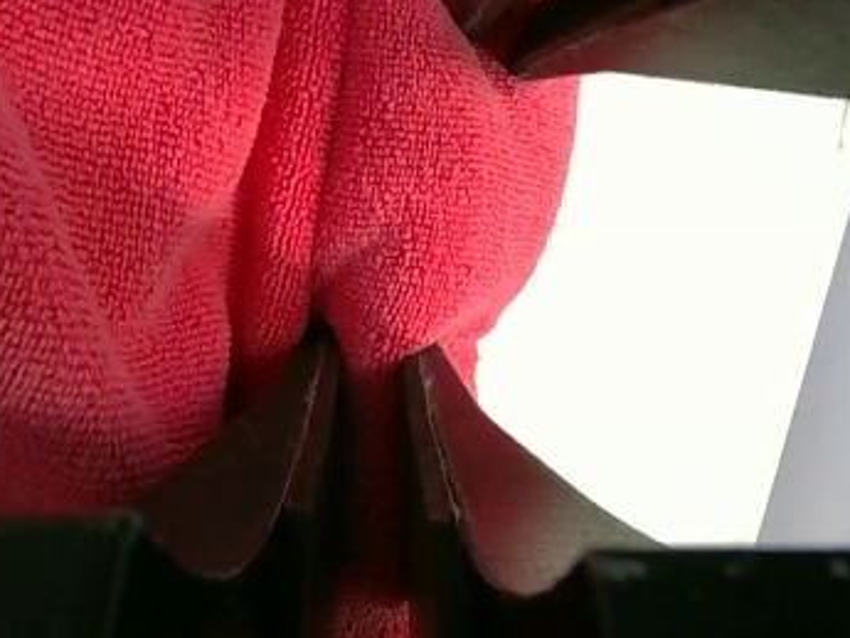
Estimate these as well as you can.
to reach the cloth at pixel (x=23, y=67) do the jaws go right? (yes/no) -> no
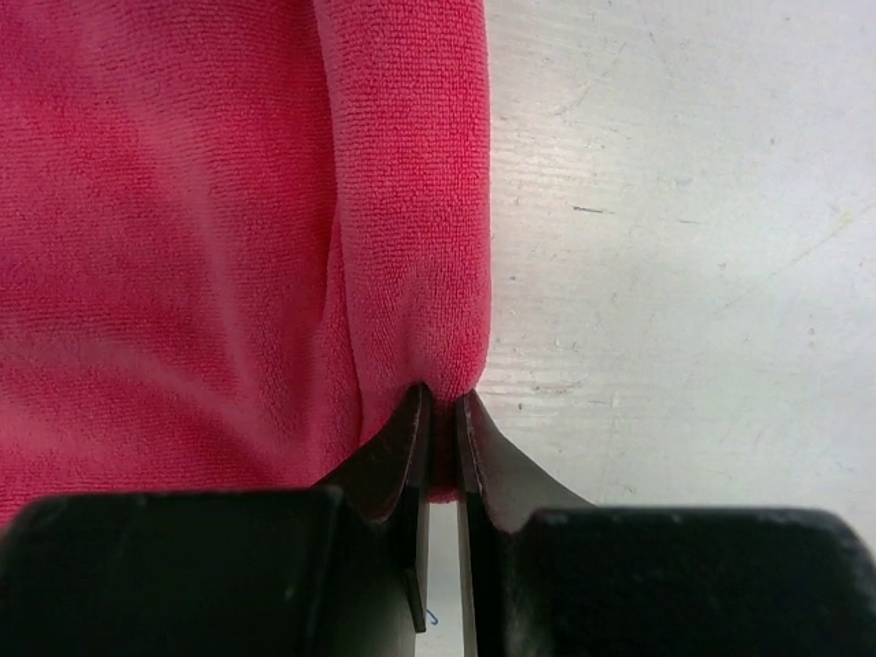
to reach the cloth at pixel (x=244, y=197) do the jaws go right? (yes/no) -> no
